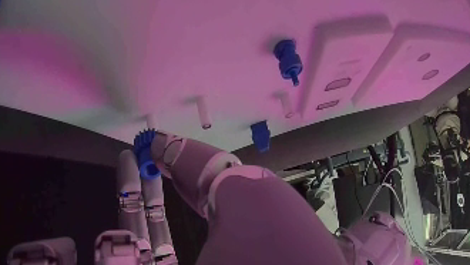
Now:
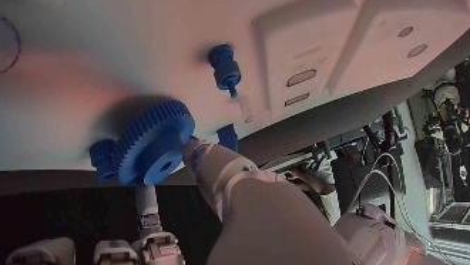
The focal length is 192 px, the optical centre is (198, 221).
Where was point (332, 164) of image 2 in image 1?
[334, 182]
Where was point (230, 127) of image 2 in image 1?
[263, 123]
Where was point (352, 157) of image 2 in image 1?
[355, 176]
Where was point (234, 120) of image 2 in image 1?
[270, 116]
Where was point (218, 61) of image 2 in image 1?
[283, 53]
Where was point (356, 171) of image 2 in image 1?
[360, 189]
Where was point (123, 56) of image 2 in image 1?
[215, 21]
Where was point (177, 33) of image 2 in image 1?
[262, 17]
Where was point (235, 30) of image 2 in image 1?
[300, 31]
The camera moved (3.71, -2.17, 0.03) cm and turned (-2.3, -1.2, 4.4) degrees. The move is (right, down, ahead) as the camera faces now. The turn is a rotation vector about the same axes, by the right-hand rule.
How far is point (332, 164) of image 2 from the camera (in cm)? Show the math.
Match in image 1: (334, 182)
Lens distortion: too large to triangulate
Estimated depth ≈ 113.5 cm
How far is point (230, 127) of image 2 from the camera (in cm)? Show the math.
Match in image 1: (263, 123)
Lens distortion: too large to triangulate
Estimated depth ≈ 19.0 cm
